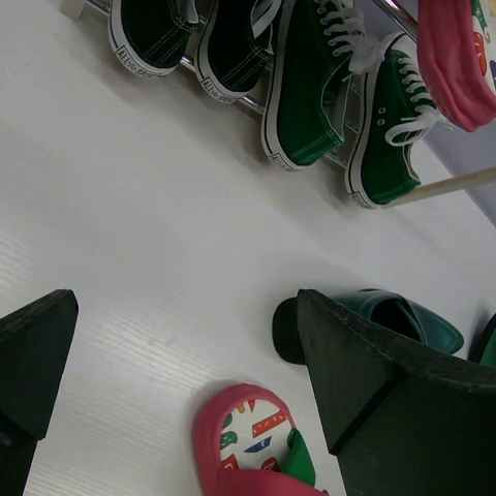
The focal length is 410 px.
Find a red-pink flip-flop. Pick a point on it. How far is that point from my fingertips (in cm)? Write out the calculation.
Where the fingertips would meet: pixel (185, 298), depth: about 14.9 cm
Red-pink flip-flop: pixel (250, 448), depth: about 36.1 cm
Ahead = object depth - fingertip depth = 36.1 - 14.9 = 21.2 cm
Right of the fingertips: about 5.0 cm
Down from the fingertips: about 15.9 cm
Total distance = sqrt(ahead^2 + right^2 + down^2) = sqrt(21.2^2 + 5.0^2 + 15.9^2) = 27.0 cm
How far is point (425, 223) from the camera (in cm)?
62.1
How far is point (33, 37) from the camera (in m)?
0.337
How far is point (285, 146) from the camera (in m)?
0.403
